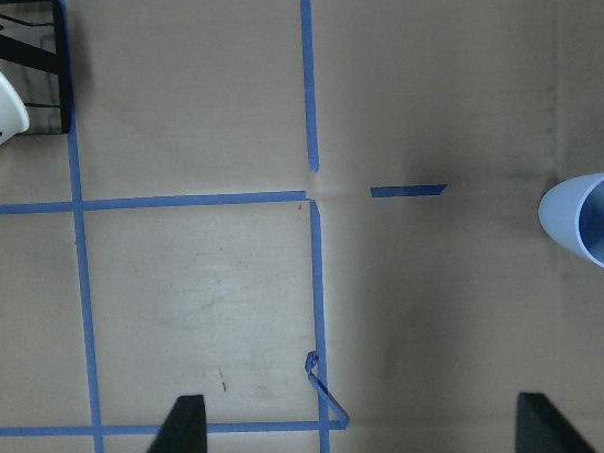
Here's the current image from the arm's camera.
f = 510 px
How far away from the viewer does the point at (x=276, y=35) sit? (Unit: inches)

19.1 in

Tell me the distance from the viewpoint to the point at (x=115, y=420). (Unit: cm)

55.1 cm

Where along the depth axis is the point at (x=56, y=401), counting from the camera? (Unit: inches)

21.8 in

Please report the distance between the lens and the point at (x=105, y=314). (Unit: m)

0.537 m

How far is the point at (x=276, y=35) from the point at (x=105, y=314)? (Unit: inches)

13.0 in

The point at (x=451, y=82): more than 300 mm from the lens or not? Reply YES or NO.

YES

